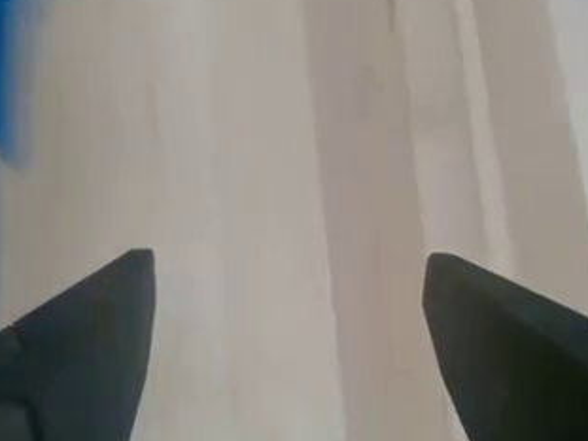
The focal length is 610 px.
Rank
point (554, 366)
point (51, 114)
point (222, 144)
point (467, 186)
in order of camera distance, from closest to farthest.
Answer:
point (554, 366), point (51, 114), point (222, 144), point (467, 186)

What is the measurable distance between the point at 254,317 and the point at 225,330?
1.3 cm

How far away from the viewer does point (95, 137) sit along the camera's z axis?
0.823ft

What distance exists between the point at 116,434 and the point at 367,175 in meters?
0.21

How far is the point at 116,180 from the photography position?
0.25 meters

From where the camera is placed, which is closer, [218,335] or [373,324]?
[218,335]

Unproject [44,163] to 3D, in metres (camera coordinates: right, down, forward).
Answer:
(-0.102, -0.023, 0.242)

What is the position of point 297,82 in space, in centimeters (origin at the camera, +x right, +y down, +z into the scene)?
(0.1, -6.4, 28.6)

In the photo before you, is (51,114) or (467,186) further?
(467,186)

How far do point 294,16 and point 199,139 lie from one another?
7.9 cm

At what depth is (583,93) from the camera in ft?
1.11

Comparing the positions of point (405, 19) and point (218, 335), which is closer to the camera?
point (218, 335)

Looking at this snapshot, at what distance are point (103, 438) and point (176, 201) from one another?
18.0 centimetres

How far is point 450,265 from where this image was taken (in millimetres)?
105

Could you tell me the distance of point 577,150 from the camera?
330mm

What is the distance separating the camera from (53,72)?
0.25 meters

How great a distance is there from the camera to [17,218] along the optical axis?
0.771 feet

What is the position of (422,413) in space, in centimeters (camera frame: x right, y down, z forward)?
(5.4, 8.2, 27.5)

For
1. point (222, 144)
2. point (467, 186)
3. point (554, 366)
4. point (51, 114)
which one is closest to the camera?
point (554, 366)

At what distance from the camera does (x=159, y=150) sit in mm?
259

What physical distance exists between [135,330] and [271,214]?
177 mm

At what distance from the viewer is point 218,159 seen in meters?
0.27

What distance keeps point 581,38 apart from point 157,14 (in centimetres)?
22.9
